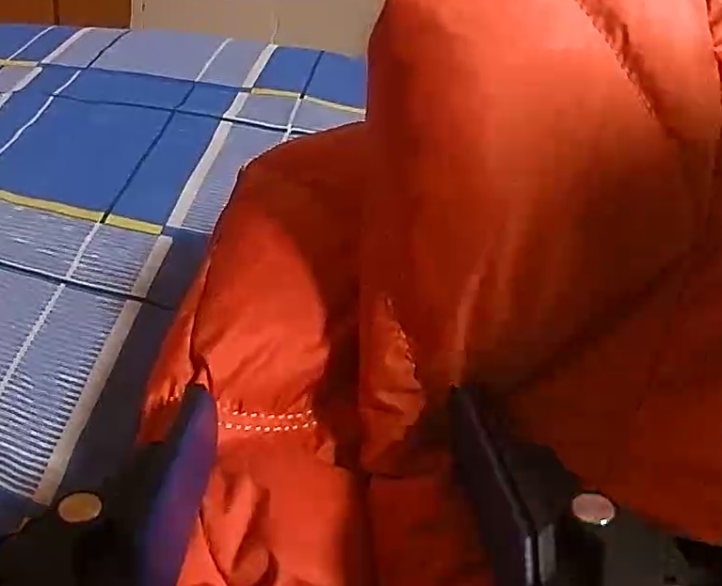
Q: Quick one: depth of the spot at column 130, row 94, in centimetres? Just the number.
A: 37.6
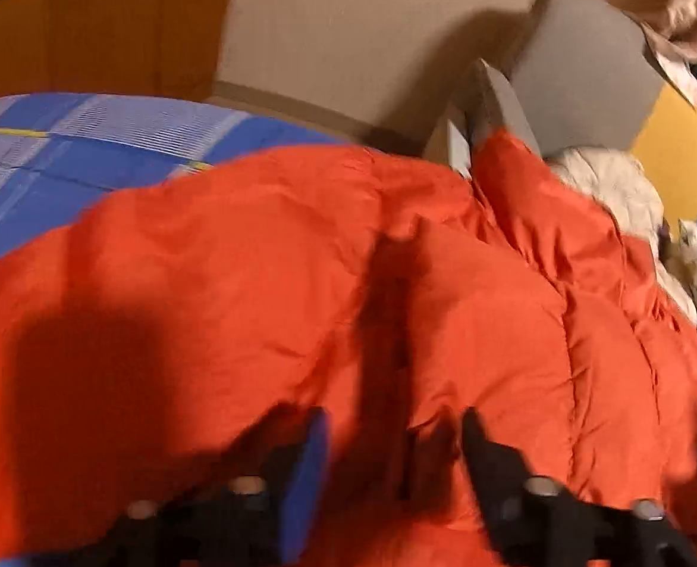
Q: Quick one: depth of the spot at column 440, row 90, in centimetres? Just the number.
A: 110.8
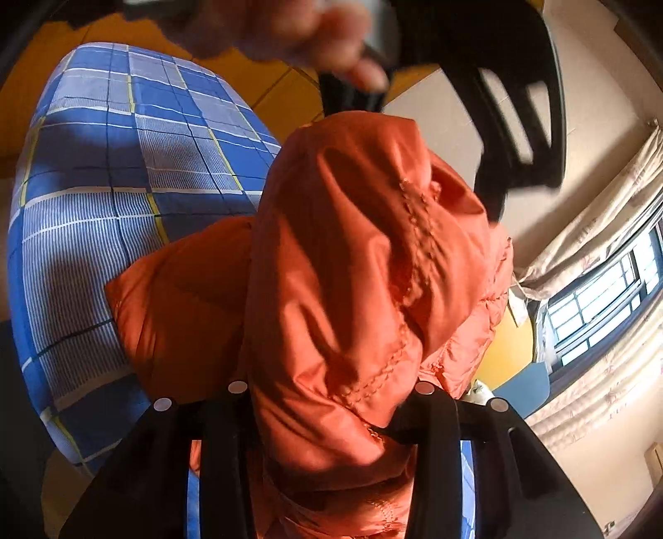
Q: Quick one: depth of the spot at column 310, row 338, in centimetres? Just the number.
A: 6.9
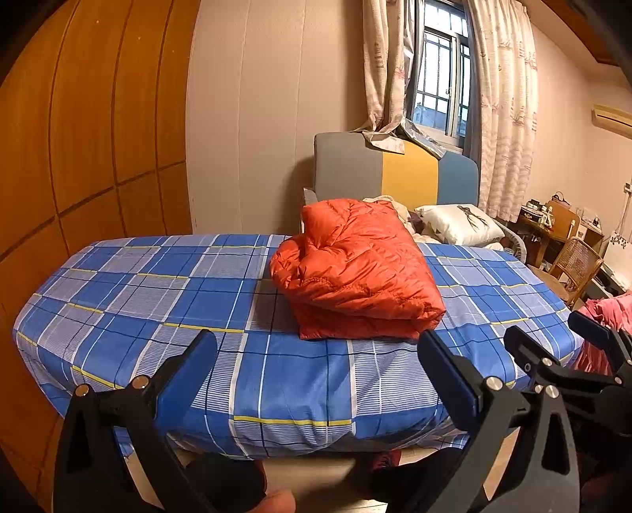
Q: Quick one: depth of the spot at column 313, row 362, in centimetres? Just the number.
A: 35.2
